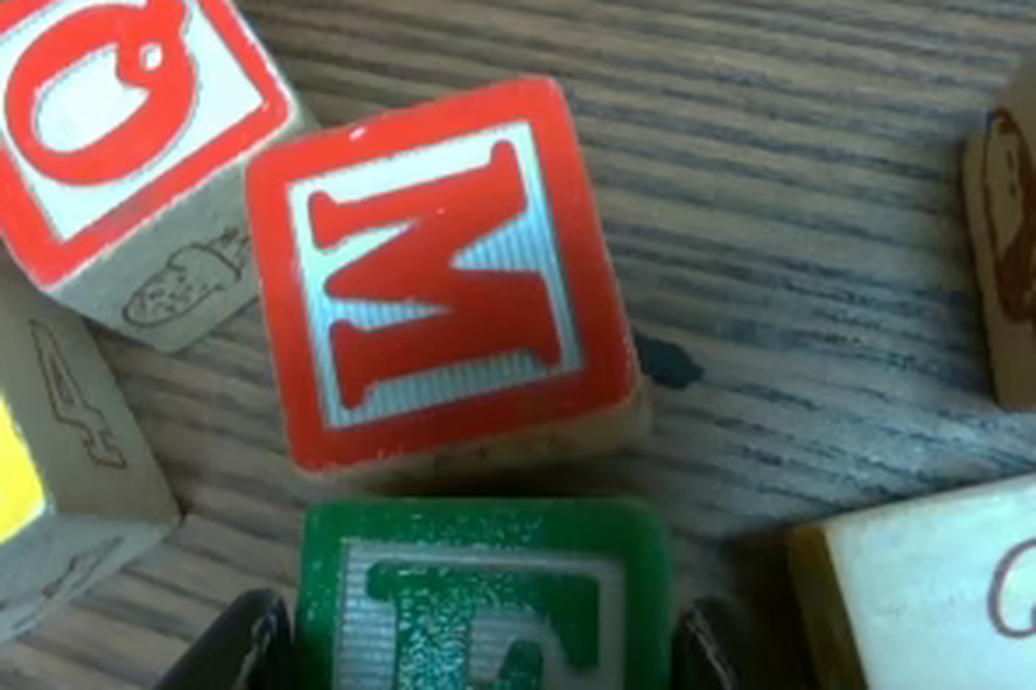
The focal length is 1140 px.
- the red-printed cube @ [456, 355] breadth (inches): 1.2
- distance between the red-printed cube @ [456, 355] and the green block @ [484, 600] (inches): 0.8
- the red-printed cube @ [456, 355] depth from viewpoint (inches): 3.7
